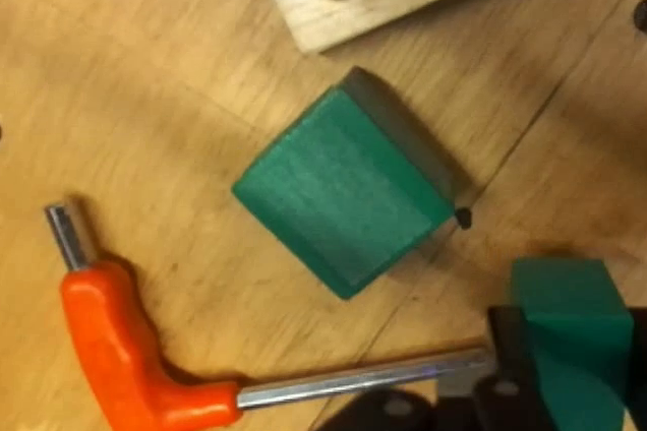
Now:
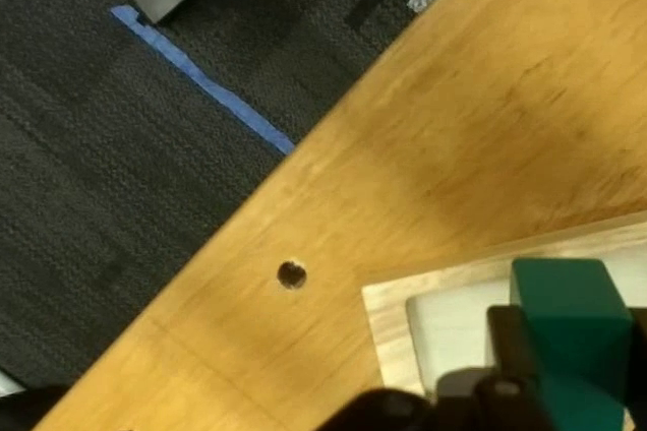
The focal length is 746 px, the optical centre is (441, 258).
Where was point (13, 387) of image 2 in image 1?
hidden
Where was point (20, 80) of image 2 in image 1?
out of view
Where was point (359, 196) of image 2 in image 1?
out of view
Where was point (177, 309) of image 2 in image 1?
out of view
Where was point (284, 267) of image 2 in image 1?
out of view
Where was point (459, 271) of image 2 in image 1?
out of view
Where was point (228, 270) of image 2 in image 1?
out of view
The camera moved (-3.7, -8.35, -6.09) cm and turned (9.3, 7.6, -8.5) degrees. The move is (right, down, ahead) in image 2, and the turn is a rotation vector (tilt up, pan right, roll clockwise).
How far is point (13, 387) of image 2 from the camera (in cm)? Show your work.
Match in image 1: hidden, so can't triangulate
Depth by eye ≈ 115.4 cm
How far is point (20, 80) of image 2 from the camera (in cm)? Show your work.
Match in image 1: out of view, so can't triangulate
Depth by eye ≈ 104.8 cm
